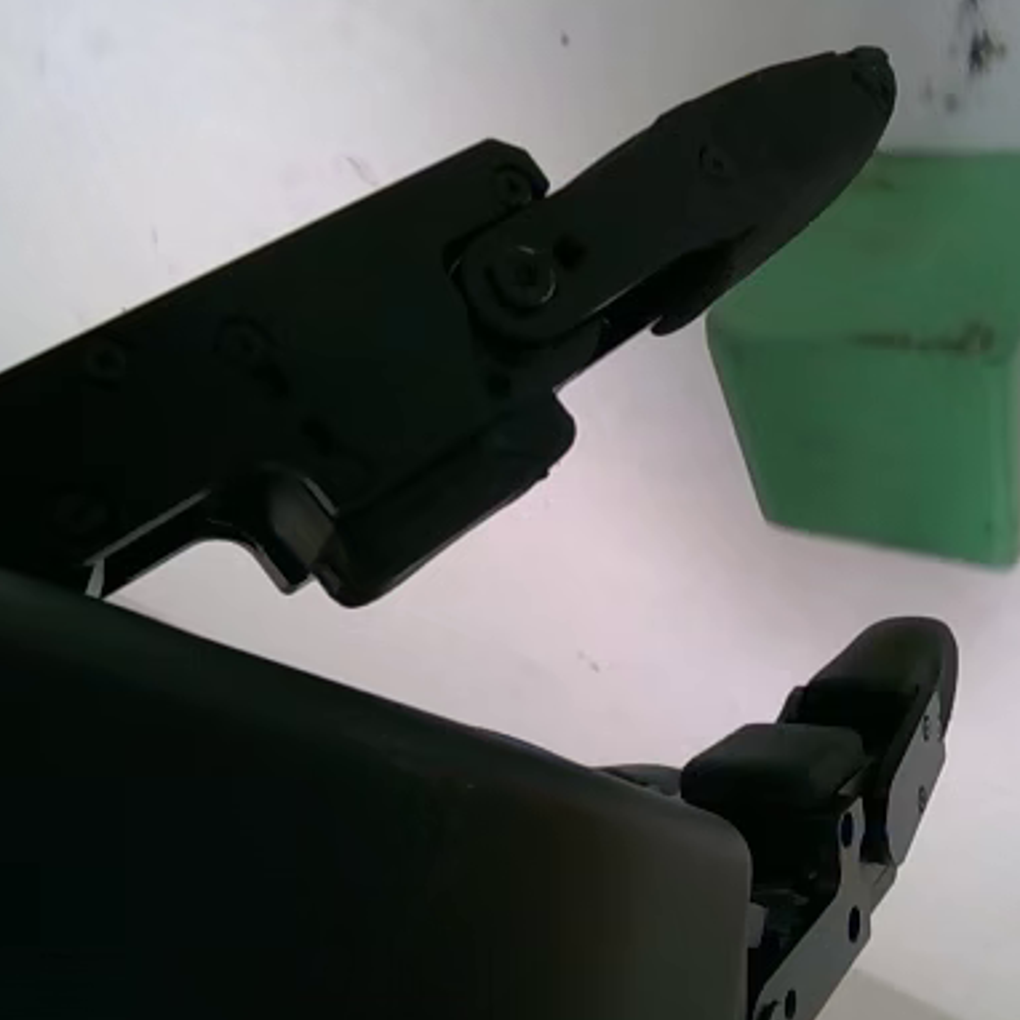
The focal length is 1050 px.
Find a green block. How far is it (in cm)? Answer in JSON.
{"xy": [895, 356], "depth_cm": 14.8}
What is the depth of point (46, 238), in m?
0.332
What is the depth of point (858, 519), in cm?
18.2
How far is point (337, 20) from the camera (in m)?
0.207
